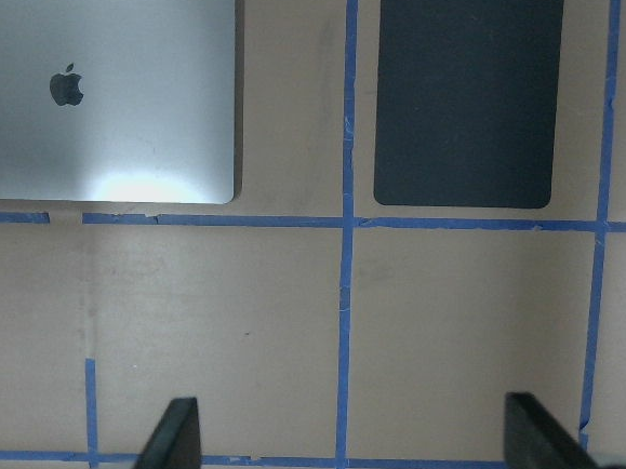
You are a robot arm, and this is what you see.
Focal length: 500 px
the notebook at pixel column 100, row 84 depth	0.451m.
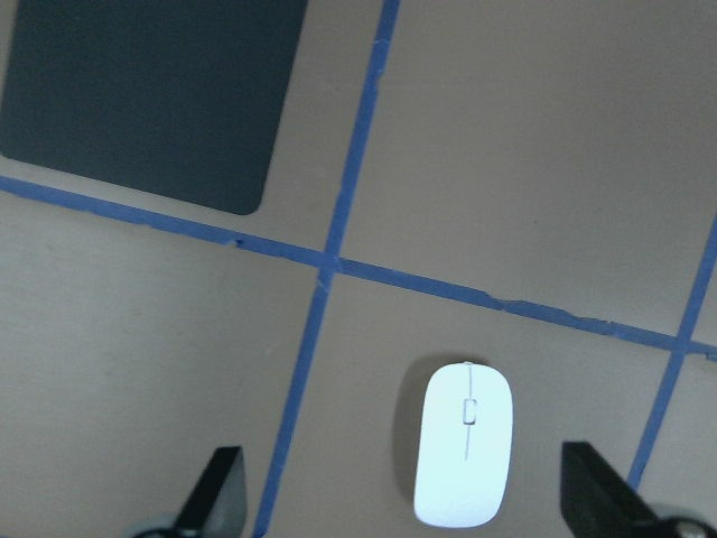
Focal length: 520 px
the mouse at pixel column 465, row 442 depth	0.323m.
